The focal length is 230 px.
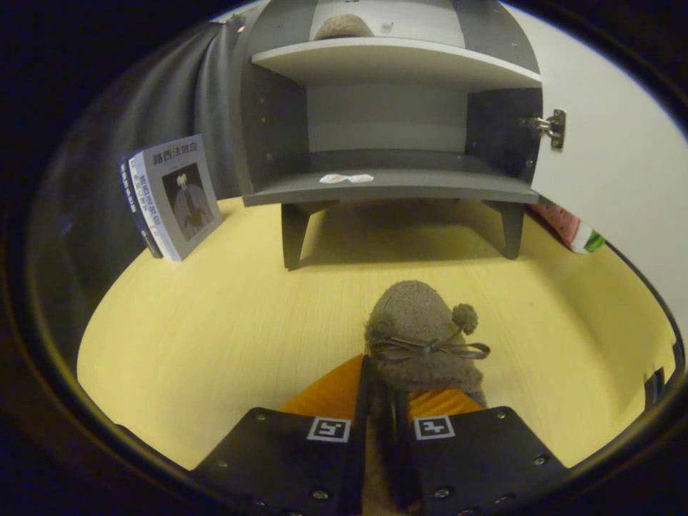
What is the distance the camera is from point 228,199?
0.599 metres

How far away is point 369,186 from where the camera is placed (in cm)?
21.5

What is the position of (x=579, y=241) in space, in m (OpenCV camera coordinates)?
(0.439, -0.044, 0.276)

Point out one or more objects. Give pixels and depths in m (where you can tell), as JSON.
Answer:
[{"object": "wall", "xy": [631, 143]}, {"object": "pale yellow wood-grain floor", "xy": [205, 337], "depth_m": 0.237}, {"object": "open grey cabinet", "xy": [388, 183], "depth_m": 0.221}]

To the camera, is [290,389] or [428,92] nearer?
[290,389]

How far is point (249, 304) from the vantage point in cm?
27.7

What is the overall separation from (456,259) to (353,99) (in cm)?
41.5

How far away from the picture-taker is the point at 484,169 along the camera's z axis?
29.2 centimetres

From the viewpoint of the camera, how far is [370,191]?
0.714 ft

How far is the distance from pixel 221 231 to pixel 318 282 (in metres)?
0.288

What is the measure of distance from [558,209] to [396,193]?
402 mm

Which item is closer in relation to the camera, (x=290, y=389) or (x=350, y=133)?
(x=290, y=389)

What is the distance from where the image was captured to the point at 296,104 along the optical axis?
32.4 cm

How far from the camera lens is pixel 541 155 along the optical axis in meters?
0.181

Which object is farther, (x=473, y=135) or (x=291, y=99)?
(x=473, y=135)

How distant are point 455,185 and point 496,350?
20.6 cm

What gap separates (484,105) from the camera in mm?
293

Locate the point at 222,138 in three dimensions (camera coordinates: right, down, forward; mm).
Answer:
(-414, -438, 593)
